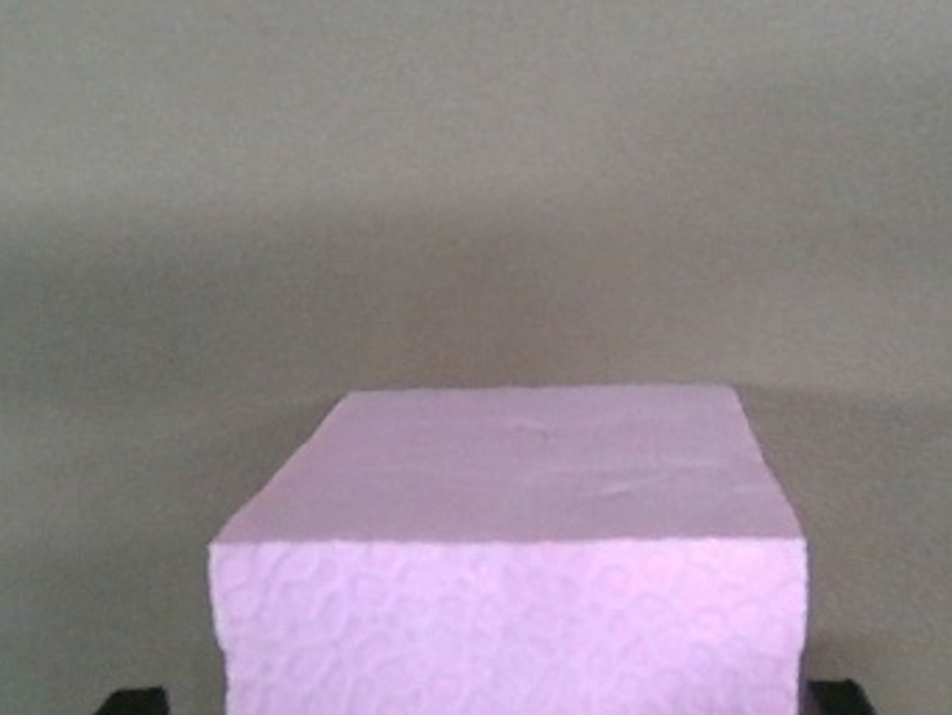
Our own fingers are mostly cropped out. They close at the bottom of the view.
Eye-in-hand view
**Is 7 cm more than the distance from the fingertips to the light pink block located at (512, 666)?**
Yep

